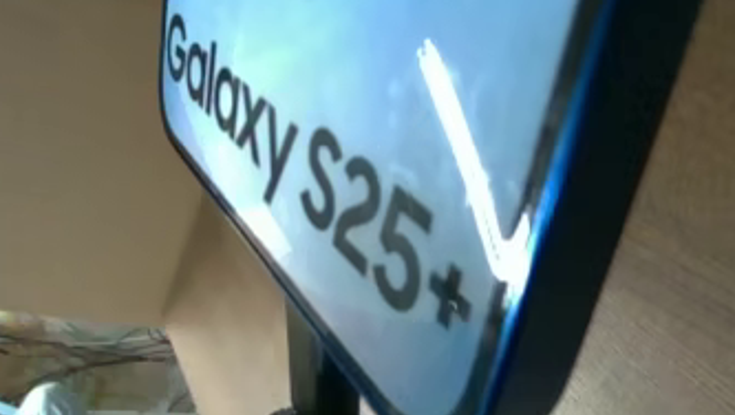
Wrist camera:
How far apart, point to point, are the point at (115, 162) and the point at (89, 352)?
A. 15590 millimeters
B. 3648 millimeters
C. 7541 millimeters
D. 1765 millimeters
D
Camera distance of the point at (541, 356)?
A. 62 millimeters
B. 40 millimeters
A
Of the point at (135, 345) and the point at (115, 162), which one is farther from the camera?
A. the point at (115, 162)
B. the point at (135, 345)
B
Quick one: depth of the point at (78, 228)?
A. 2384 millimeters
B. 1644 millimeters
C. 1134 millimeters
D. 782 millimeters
D
